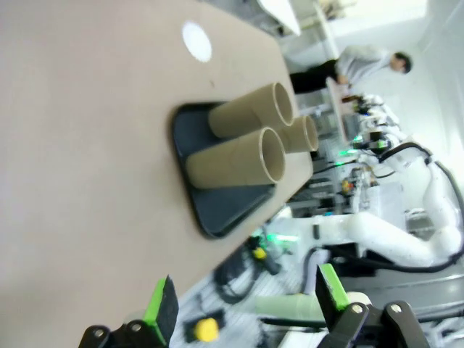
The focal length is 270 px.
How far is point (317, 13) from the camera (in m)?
2.908
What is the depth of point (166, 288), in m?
0.117
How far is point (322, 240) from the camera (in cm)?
92.0
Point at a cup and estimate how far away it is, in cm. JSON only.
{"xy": [266, 106], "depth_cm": 45.2}
